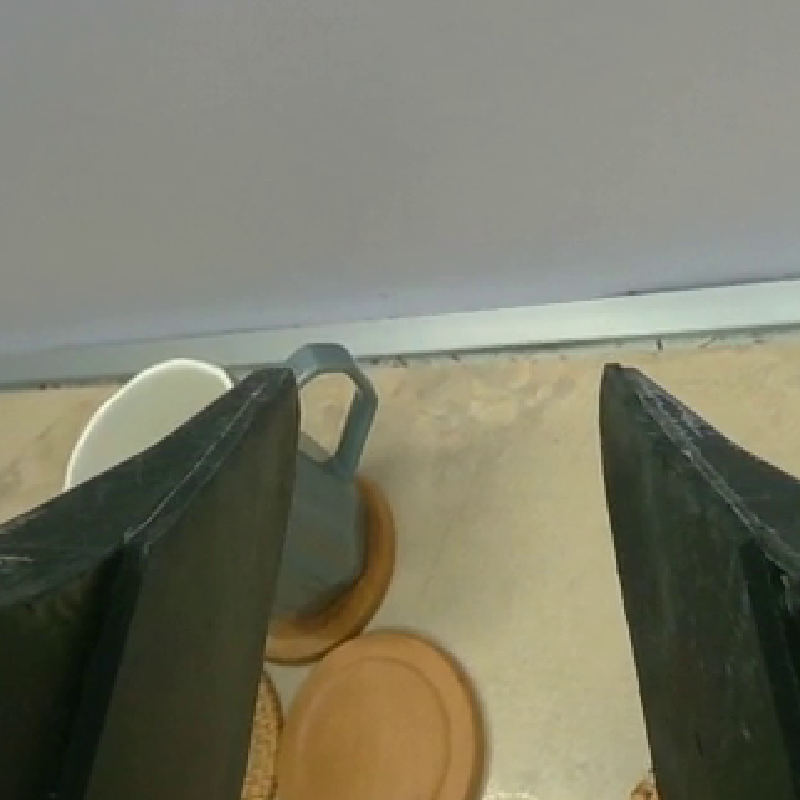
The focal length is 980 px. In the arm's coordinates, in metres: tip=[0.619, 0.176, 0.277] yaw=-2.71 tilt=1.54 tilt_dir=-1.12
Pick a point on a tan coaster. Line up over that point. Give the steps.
Tan coaster: pixel (378, 751)
Going straight down, the gripper lands at: (786, 727)
Gap right in the picture: about -0.155 m
Gap up in the picture: about 0.007 m, ignoring height (the point only appears below the landing spot because of the viewpoint)
Picture right, in the arm's axes = (cos(yaw), sin(yaw)) = (cos(-2.71), sin(-2.71)) = (-0.908, -0.418)
Picture up, in the arm's axes = (-sin(yaw), cos(yaw)) = (0.418, -0.908)
Move = gap right * picture right + gap up * picture up = -0.155 * (-0.908, -0.418) + 0.007 * (0.418, -0.908) = (0.144, 0.058) m
Target = tip + move = (0.619, 0.176) + (0.144, 0.058) = (0.763, 0.234) m
Distance to move = sqrt(0.144^2 + 0.058^2) = 0.155 m
Lined up before the move (within 0.02 m)? 0.155 >= 0.02, so no
